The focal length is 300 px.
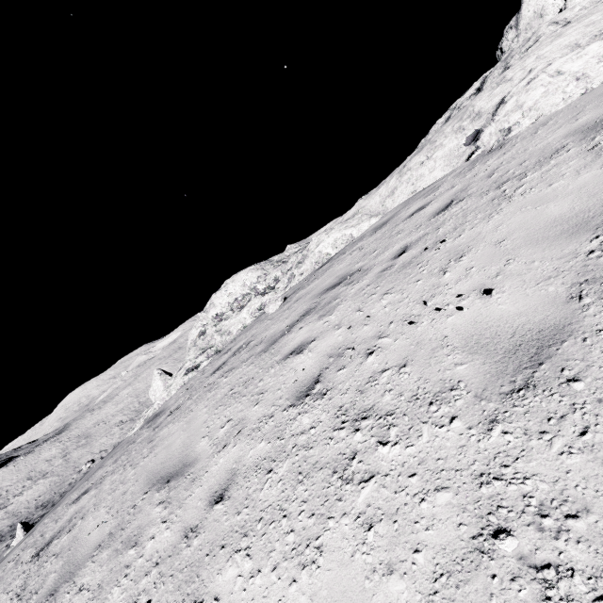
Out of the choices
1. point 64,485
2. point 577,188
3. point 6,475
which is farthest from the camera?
point 6,475

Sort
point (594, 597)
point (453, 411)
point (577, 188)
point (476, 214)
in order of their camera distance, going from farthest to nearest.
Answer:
point (476, 214), point (577, 188), point (453, 411), point (594, 597)

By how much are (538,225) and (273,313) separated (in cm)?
590

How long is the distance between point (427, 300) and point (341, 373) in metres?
1.26

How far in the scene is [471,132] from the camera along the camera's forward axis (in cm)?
771

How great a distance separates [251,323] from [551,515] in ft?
28.5

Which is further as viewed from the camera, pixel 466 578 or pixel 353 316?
pixel 353 316

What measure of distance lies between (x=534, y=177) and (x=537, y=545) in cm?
430

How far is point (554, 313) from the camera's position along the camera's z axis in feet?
7.30

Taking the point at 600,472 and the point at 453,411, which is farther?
the point at 453,411

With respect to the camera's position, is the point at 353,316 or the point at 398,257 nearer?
the point at 353,316

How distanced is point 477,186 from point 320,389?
4.52 metres

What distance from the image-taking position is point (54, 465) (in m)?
50.7

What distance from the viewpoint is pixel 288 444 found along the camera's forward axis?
9.96ft

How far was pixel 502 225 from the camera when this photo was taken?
3.52 meters

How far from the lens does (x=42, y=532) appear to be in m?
6.02

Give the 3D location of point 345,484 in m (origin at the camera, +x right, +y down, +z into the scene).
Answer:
(0.33, 1.38, 2.27)

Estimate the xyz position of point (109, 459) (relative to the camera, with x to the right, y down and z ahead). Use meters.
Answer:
(-4.64, 3.82, 7.29)

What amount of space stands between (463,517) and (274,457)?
1835 mm

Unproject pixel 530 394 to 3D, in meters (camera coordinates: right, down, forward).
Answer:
(1.45, 0.59, 1.91)

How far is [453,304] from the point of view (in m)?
3.02

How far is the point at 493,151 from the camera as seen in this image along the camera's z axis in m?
6.30

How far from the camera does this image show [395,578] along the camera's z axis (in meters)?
1.64
